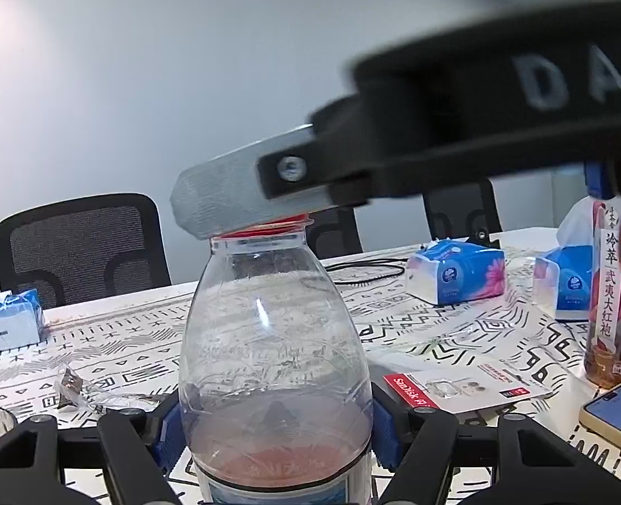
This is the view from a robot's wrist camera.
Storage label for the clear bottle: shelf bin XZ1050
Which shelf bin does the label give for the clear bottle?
The label gives shelf bin XZ1050 for the clear bottle.
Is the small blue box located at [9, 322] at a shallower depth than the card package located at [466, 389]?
No.
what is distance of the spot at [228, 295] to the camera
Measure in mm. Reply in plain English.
Close to 110 millimetres.
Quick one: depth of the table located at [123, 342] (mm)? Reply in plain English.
The table located at [123, 342] sits about 534 millimetres away.
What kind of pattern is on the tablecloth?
Black geometric lines and zigzags on white
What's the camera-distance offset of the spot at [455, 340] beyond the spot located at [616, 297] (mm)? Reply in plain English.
My estimate is 167 millimetres.
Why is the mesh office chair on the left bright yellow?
The mesh chair on the left is actually black, not yellow.
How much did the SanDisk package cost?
Can't tell from the photo
